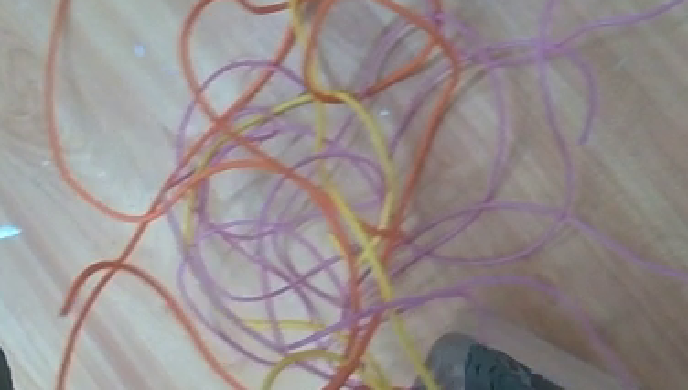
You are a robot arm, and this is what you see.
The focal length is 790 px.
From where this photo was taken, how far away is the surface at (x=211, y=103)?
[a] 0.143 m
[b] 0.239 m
b
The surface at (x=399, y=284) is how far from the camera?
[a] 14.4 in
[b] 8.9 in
b
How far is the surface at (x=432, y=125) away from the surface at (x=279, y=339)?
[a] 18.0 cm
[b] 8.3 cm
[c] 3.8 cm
b
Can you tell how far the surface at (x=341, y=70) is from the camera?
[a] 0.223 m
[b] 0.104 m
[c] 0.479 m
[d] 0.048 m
a
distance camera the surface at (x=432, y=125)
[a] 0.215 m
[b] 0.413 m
a
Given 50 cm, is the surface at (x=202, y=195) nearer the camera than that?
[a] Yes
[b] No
a
